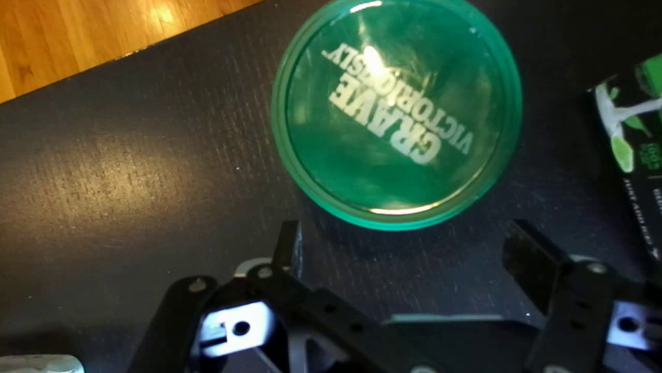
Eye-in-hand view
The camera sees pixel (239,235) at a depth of 20.1 centimeters.
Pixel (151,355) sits 8.3 centimeters from the camera.
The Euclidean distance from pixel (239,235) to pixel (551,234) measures 15.7 centimeters.
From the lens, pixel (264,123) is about 20.2 centimeters away.
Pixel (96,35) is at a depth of 114.1 centimeters.
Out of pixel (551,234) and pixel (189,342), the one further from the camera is pixel (551,234).
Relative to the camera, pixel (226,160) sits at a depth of 20.3 centimeters.
